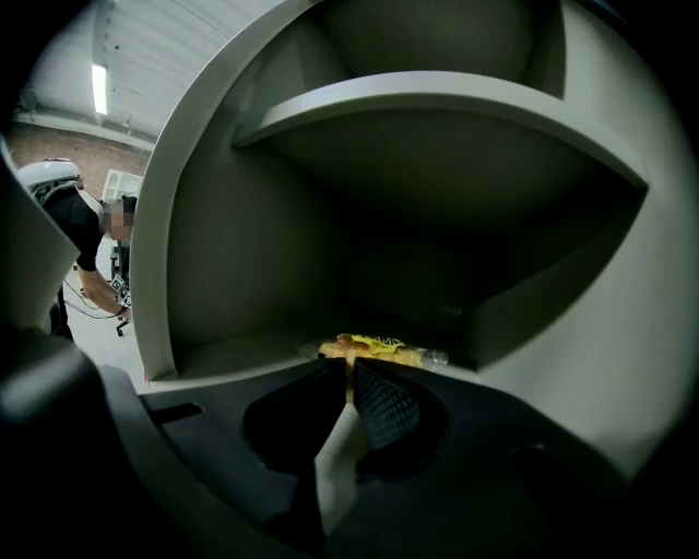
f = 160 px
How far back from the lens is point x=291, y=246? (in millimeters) 204
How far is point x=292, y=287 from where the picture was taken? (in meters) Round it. 0.23
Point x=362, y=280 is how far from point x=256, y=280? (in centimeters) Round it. 29
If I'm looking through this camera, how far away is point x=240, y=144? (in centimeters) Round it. 10
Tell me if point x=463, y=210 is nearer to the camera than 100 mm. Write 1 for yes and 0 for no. 0
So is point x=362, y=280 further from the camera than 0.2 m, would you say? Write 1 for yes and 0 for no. 1
